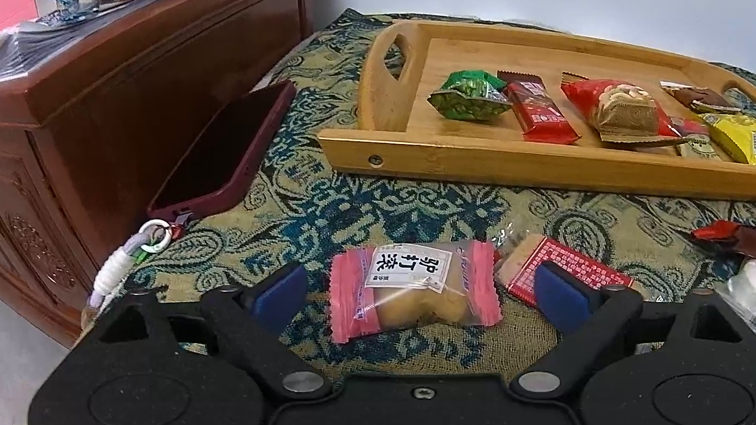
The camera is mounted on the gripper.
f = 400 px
how wide is the green pack at <471, 96>, more than 1.9 centimetres? Answer yes or no.
Yes
Hey, which is nearer the camera, the pink-wrapped pastry at <415, 289> or the yellow pack at <755, 138>?
The pink-wrapped pastry
i need the depth for the wooden cabinet at <102, 87>
18.2 centimetres
Distance from camera: which is greater, the bamboo tray at <533, 165> or the dark red phone at <220, 152>?
The dark red phone
Please compute the straight-line distance between the green pack at <471, 96> and the wooden cabinet at <102, 87>.
23.1 centimetres
